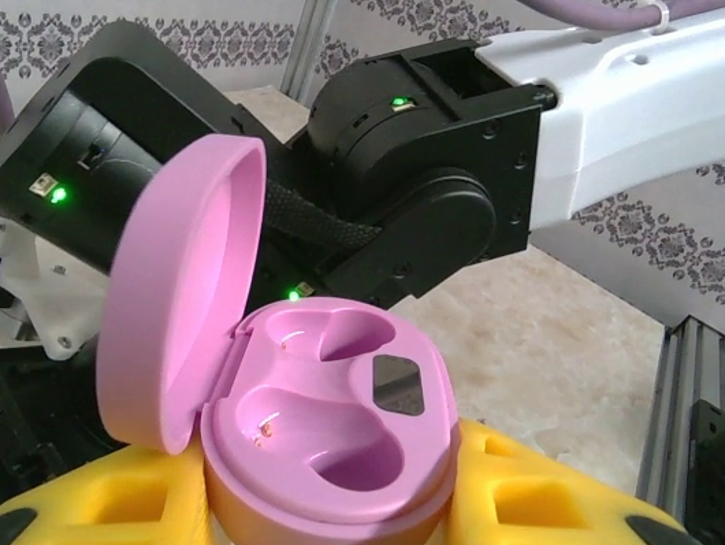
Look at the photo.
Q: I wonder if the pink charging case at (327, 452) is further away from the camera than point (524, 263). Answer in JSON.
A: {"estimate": false}
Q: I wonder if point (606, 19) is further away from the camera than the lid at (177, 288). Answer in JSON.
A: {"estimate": true}
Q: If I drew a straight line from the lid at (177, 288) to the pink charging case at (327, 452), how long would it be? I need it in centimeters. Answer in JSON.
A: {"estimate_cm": 3.4}
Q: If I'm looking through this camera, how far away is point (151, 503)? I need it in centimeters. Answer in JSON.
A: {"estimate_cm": 7.0}
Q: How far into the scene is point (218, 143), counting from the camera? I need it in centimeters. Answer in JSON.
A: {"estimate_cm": 8.2}
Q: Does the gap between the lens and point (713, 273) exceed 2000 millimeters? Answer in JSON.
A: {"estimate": false}
